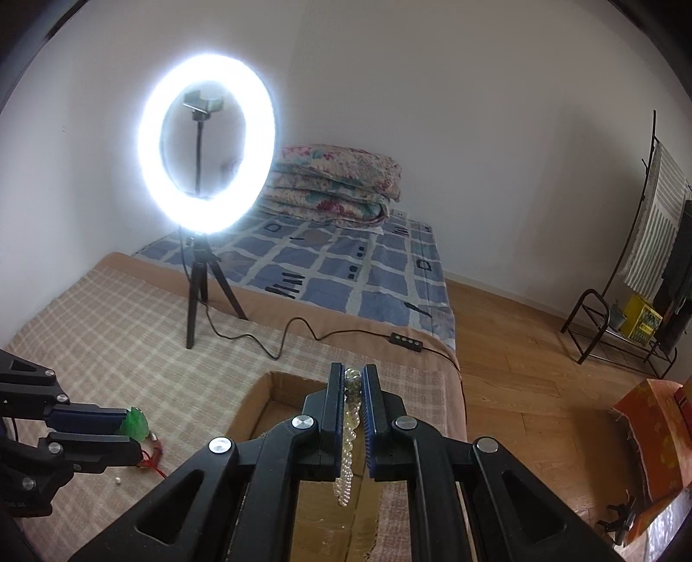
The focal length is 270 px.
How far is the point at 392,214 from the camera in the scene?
1.462 meters

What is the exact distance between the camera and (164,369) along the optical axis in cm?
35.7

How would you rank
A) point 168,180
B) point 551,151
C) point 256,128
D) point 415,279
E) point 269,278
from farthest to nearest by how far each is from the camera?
1. point 551,151
2. point 415,279
3. point 269,278
4. point 168,180
5. point 256,128

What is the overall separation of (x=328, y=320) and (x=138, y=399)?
39.6 cm

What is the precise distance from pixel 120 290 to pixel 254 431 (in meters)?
0.506

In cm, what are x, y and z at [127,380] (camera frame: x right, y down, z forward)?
(-36.5, 13.2, 31.4)

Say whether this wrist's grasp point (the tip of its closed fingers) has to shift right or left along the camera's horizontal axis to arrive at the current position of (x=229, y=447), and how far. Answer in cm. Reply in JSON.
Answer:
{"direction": "left", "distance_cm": 3.7}

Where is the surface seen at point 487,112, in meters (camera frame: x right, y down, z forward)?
(0.766, -1.035, 1.038)

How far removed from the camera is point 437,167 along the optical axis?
4.234ft

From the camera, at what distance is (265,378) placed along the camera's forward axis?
32.9 centimetres

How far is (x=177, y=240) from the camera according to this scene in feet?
2.552

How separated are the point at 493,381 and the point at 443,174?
3.616 feet

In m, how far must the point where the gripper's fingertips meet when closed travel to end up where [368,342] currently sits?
0.389

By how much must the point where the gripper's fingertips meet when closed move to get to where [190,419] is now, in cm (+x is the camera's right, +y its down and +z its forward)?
(-22.5, 13.3, 17.3)

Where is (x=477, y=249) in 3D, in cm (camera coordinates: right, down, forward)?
(79.1, -31.4, 147.1)

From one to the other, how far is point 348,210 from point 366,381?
1035 mm

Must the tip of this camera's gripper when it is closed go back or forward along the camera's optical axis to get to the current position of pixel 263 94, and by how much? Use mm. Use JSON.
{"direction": "forward", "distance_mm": 92}

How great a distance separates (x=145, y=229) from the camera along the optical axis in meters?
0.693

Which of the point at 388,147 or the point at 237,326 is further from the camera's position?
the point at 388,147

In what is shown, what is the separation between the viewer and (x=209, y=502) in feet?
0.142

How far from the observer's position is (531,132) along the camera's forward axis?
101.4 cm

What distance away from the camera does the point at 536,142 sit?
1033mm

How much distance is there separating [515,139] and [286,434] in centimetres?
167.7

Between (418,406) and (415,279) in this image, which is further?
(415,279)

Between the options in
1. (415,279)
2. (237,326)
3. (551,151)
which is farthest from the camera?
(551,151)

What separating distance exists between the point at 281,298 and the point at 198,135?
38.3cm
